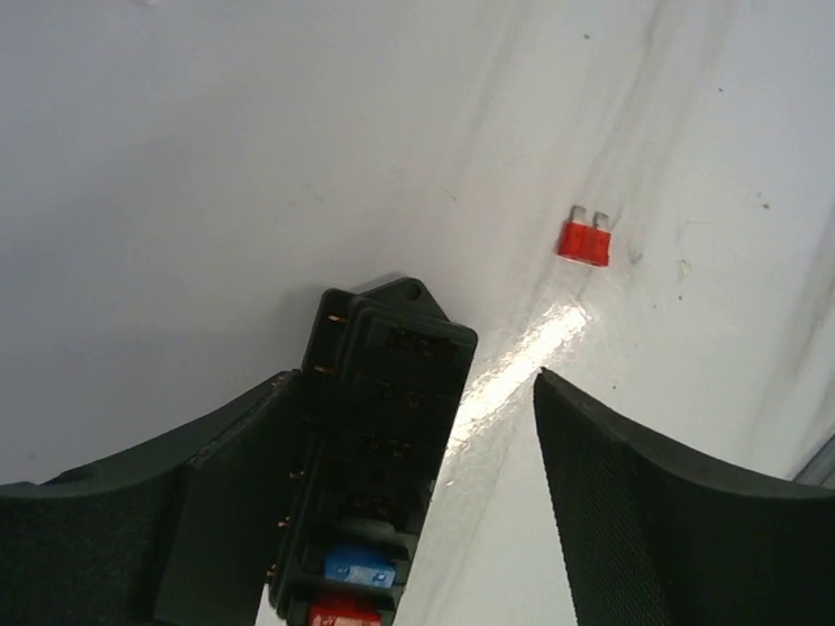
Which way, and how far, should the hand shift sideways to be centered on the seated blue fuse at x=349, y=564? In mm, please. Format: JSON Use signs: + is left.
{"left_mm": 12}

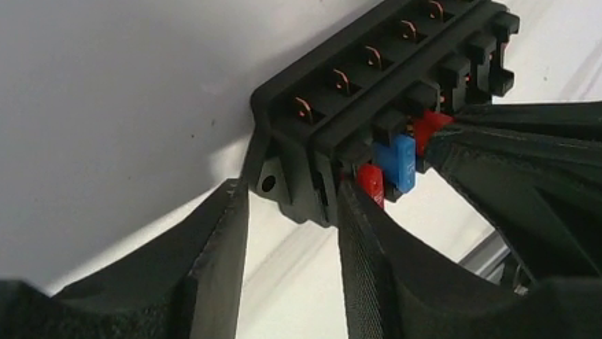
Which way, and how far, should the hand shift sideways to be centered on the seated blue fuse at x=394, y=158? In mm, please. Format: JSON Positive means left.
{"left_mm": -32}

